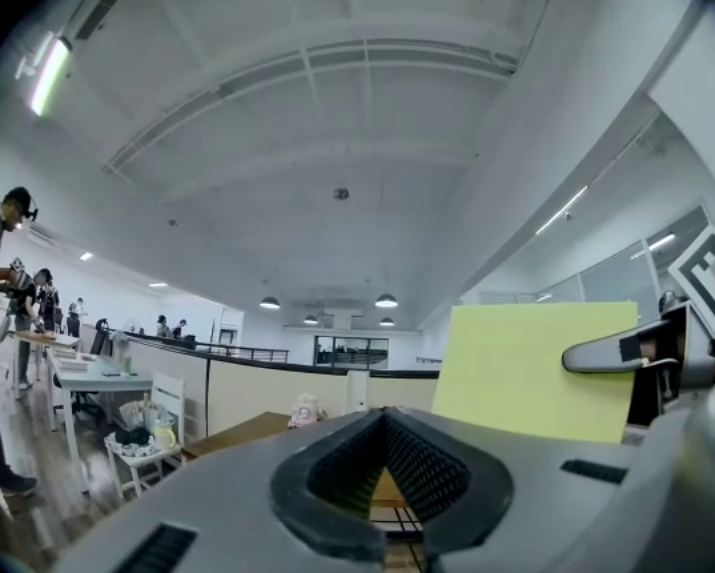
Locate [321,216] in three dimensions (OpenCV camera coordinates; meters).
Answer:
(-0.675, -1.300, 3.669)

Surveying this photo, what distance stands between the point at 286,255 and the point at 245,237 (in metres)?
1.06

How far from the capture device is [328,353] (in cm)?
685.2

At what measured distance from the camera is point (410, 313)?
6900 millimetres

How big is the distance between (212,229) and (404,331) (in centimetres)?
632.3

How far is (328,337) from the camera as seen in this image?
7.03 metres

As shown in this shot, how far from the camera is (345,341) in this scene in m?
6.90

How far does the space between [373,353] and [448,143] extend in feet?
20.42

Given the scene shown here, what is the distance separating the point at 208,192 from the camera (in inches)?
120.29

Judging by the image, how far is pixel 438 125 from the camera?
187.8cm

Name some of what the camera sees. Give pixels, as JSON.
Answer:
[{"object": "folder", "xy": [535, 369]}]

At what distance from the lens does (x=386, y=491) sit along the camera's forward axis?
426 mm

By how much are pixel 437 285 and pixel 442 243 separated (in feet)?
3.10

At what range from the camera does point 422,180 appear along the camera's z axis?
2.69 m

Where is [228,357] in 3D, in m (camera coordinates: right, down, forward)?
(-0.828, 0.433, 1.128)

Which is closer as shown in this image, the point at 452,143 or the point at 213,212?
the point at 452,143

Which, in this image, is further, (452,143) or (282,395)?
(452,143)

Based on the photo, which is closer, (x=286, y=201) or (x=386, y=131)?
(x=386, y=131)
